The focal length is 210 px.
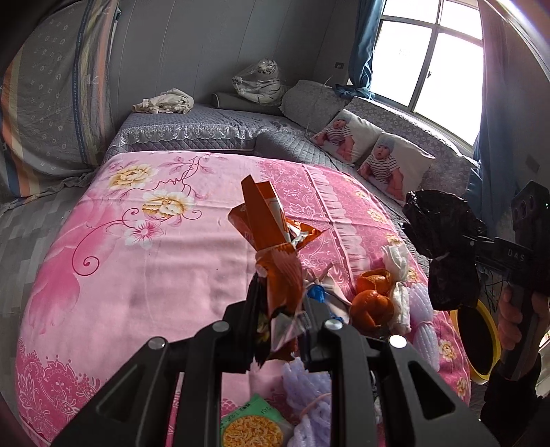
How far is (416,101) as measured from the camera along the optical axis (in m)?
1.275

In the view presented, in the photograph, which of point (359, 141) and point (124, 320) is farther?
point (359, 141)

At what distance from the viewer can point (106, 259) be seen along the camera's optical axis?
22.5cm

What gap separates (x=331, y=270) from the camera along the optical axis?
1.054ft

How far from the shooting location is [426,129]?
3.311 ft

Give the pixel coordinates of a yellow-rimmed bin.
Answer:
[476,340]

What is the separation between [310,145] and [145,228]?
1.254m

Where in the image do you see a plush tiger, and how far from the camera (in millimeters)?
(259, 84), 1734 millimeters

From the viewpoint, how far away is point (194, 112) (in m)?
1.418

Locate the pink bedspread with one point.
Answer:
[154,275]

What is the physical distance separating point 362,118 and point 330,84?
872mm

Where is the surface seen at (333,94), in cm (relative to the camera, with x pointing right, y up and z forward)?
(52.9, 126.2, 156.1)

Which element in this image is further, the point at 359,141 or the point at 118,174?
the point at 359,141

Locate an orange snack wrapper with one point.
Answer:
(272, 240)

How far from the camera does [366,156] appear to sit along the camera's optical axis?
122.6 cm

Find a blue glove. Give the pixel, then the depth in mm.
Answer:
(316, 292), 252 mm

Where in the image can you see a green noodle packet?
(252, 426)

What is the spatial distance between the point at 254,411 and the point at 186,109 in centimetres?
181.4

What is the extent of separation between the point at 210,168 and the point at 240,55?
2050 mm

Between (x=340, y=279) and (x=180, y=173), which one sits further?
(x=180, y=173)

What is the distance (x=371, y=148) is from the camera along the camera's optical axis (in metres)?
1.203

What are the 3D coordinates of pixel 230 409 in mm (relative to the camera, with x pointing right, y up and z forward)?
(-43, -167, 146)

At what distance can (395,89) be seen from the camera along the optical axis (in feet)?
4.654
